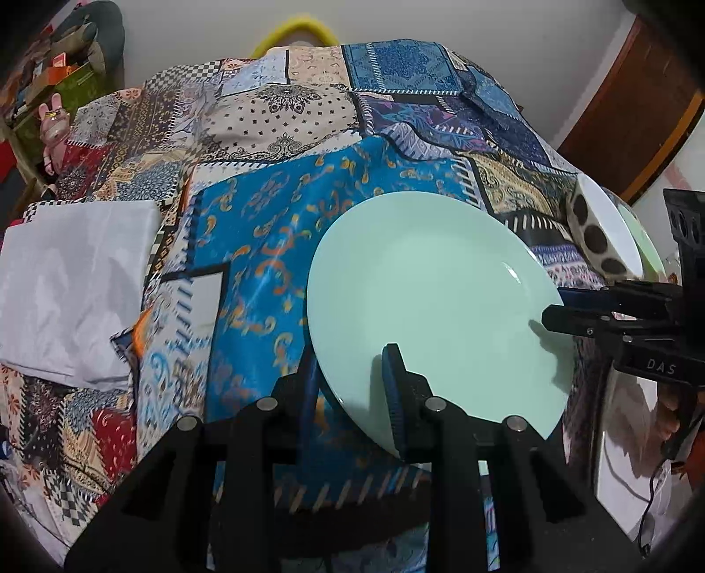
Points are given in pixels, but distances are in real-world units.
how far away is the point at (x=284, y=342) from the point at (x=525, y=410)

My estimate is 143 mm.

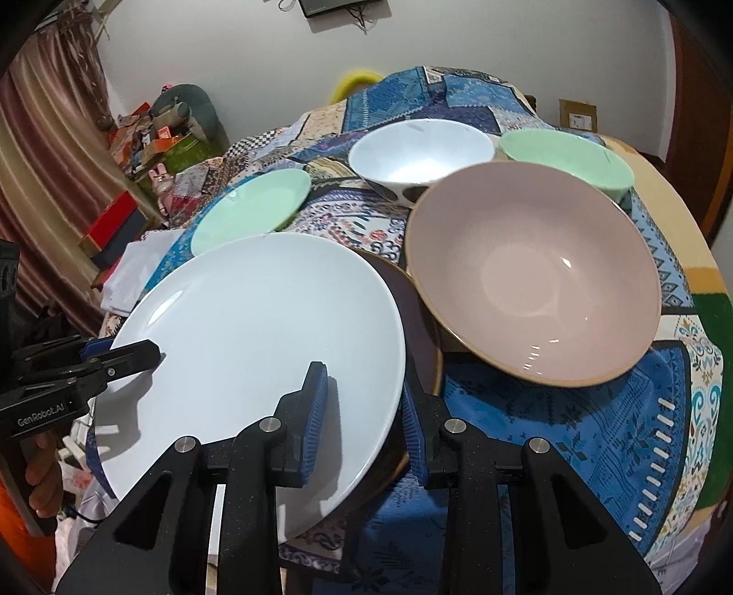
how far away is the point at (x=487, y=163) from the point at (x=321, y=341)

My estimate is 162 mm.

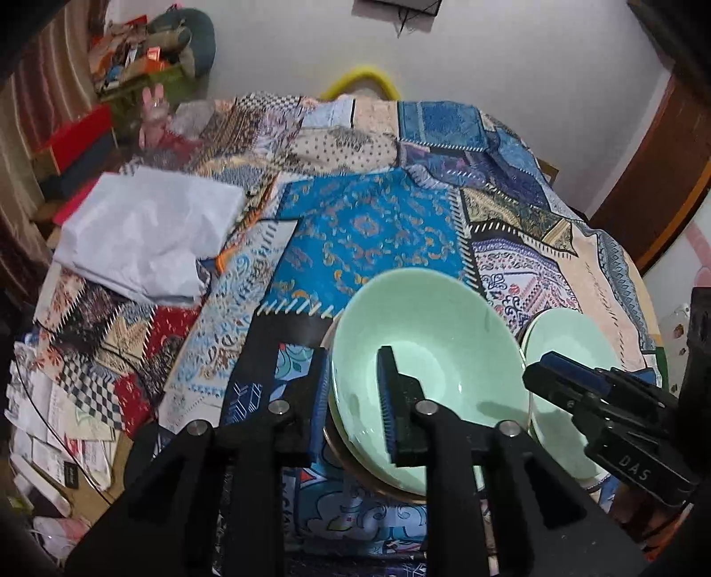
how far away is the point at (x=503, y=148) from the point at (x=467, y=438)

My estimate is 832 mm.

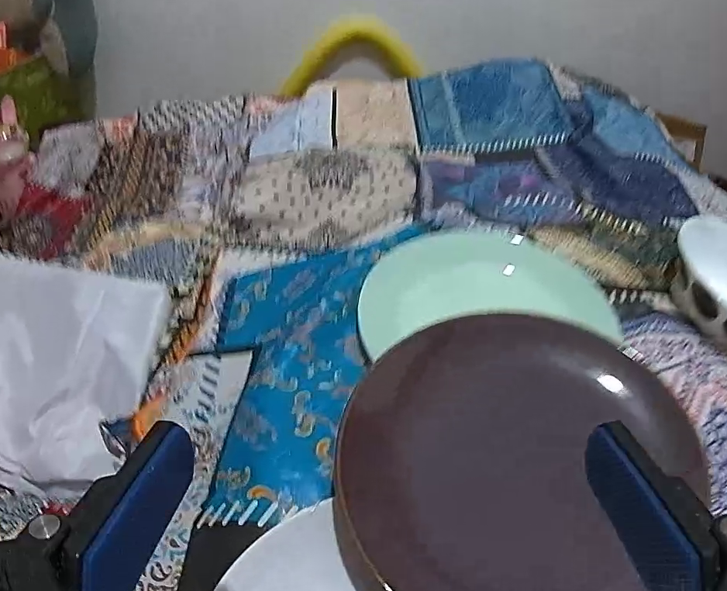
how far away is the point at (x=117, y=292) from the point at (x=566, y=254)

My estimate is 474 mm.

